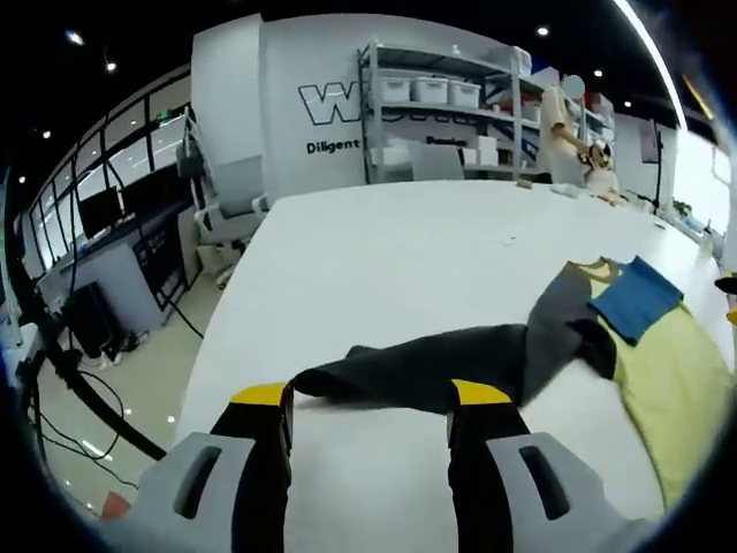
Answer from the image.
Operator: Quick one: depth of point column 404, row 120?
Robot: The camera is 2.20 m from point column 404, row 120.
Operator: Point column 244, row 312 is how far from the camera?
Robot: Roughly 0.26 m.
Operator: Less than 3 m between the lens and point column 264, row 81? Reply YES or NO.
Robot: YES.
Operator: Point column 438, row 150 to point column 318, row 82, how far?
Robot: I'd say 1.40 m.
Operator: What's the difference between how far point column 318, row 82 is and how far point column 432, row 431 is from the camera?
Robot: Something like 1.66 m.
